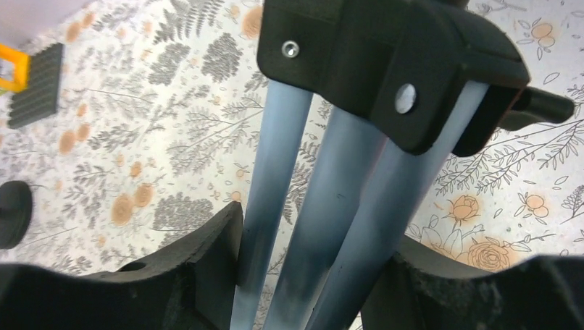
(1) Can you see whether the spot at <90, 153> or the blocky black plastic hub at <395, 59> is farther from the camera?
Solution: The spot at <90, 153>.
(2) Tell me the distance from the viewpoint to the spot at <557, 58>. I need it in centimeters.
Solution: 22.5 centimeters.
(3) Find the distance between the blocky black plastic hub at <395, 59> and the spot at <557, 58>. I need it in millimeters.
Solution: 239 millimeters.
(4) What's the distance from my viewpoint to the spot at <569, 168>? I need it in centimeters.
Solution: 20.9 centimeters.
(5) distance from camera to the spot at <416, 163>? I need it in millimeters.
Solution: 75 millimeters.
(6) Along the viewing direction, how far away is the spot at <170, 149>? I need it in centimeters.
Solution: 38.5 centimeters.
